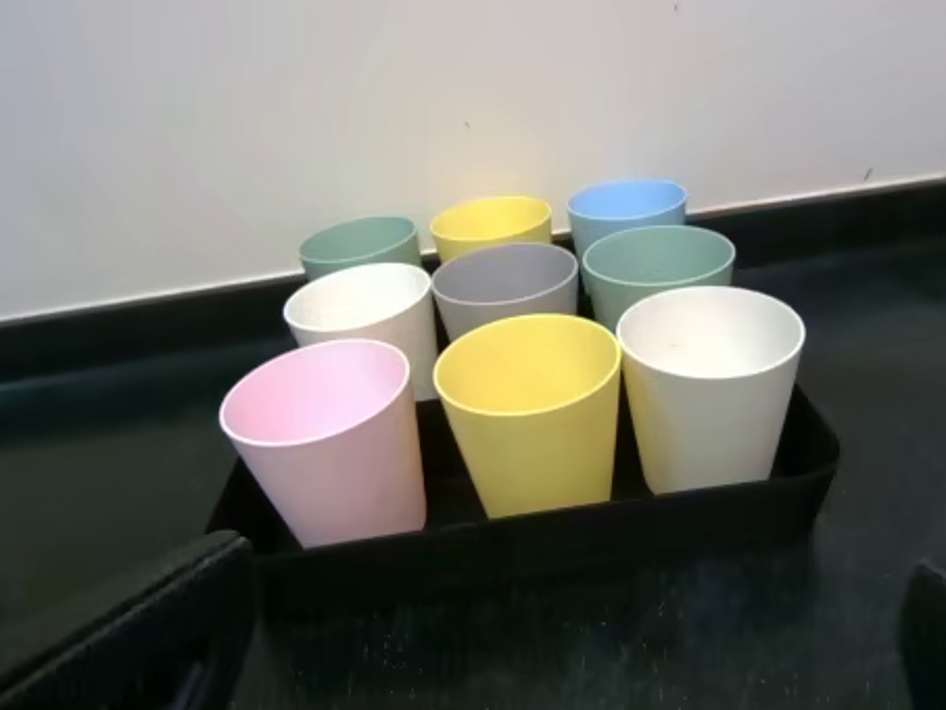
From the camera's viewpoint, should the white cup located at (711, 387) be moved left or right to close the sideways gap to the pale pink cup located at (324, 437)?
left
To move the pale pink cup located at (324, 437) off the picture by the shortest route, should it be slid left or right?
left
